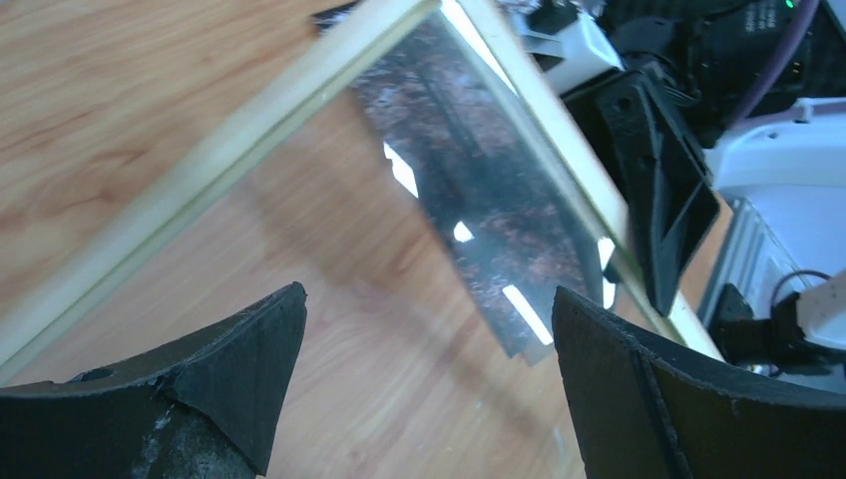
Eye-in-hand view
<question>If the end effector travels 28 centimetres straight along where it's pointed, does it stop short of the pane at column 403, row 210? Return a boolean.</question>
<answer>False</answer>
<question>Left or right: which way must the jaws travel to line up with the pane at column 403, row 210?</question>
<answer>Left</answer>
